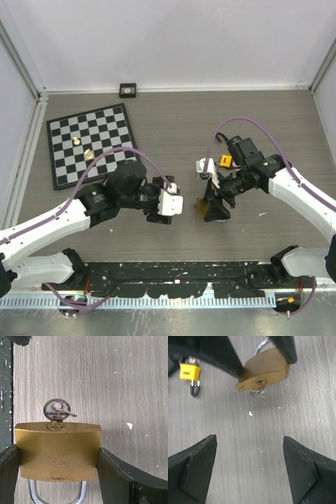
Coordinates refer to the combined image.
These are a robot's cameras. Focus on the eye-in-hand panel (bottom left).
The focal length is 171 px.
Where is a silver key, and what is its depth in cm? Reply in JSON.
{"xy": [55, 411], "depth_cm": 12.6}
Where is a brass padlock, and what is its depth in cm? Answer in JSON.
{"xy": [57, 451], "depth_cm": 13.2}
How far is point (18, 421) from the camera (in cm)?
29.6
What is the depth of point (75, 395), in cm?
27.2
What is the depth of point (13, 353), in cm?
30.3
